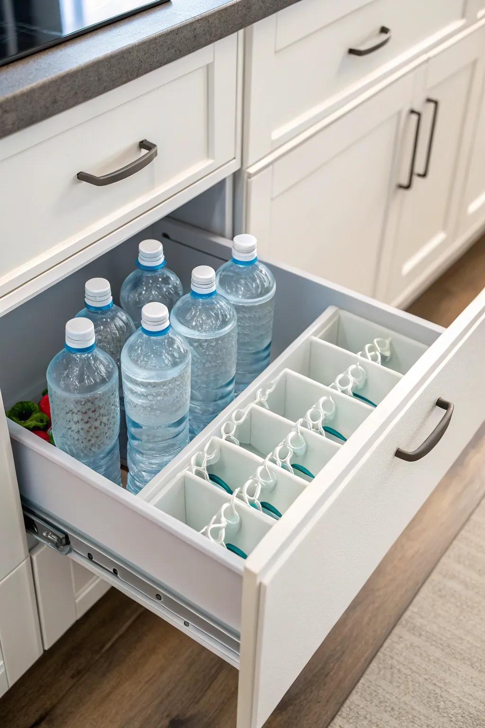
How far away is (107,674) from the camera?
47.6 inches

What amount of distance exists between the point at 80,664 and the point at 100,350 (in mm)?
573

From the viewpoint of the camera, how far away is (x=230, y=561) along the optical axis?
713 millimetres

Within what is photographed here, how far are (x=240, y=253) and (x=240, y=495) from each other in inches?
12.6

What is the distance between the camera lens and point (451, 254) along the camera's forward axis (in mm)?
1925

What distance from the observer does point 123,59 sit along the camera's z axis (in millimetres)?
778

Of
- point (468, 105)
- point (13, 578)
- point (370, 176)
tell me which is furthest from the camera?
point (468, 105)

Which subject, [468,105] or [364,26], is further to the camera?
[468,105]

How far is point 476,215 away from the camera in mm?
2008

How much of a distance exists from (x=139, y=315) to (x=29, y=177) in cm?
36

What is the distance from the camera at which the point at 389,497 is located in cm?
89

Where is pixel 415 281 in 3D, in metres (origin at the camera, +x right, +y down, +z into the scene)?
(0.40, -0.19, 1.80)

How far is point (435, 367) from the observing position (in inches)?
34.5

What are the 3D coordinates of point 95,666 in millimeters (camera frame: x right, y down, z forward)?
(-229, 472, 1220)

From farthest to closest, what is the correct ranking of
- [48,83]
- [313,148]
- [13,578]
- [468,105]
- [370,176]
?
1. [468,105]
2. [370,176]
3. [313,148]
4. [13,578]
5. [48,83]

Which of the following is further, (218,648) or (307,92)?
(307,92)

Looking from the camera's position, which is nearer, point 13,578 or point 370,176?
point 13,578

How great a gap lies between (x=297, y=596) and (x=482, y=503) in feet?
2.84

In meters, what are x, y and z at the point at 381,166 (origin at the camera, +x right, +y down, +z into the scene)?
(0.26, -0.36, 1.43)

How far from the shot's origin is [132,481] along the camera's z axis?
1.03 meters

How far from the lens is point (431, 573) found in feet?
4.50

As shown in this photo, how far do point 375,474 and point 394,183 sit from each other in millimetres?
848

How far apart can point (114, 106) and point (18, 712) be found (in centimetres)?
88
